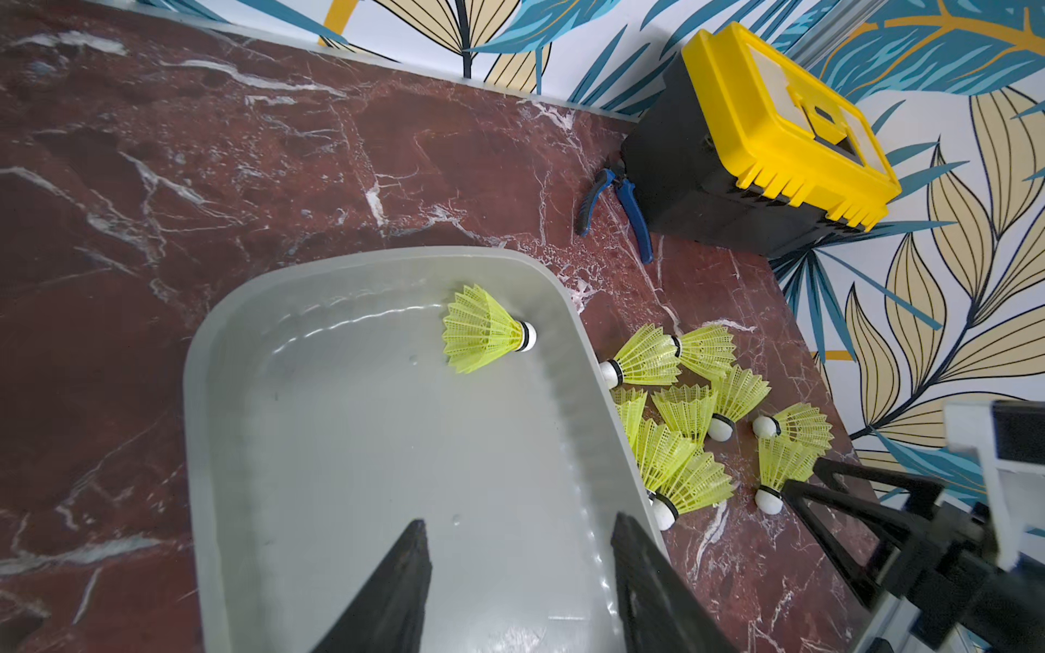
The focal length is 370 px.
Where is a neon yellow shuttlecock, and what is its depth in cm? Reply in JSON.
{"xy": [484, 334], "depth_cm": 28.5}
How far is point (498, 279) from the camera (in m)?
0.311
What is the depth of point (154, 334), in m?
0.228
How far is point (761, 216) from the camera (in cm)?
49.2
